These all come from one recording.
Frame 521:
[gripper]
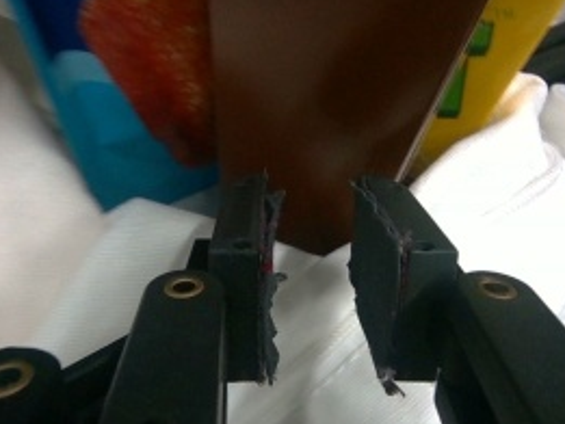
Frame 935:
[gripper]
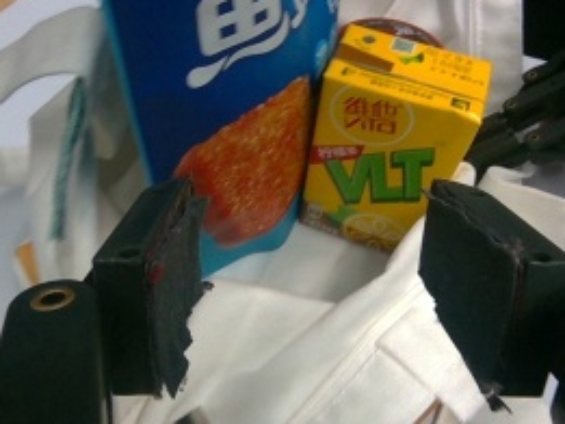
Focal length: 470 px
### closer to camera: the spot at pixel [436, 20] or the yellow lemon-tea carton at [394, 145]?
yellow lemon-tea carton at [394, 145]

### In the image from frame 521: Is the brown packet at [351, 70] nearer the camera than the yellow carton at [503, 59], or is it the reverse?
brown packet

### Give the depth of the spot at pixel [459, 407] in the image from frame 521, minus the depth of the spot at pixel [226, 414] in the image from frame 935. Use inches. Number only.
-3.4

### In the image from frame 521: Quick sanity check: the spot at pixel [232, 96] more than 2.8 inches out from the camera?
yes

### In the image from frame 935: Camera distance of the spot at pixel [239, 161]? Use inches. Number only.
7.3

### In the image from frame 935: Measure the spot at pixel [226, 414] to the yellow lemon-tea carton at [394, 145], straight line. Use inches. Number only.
4.9

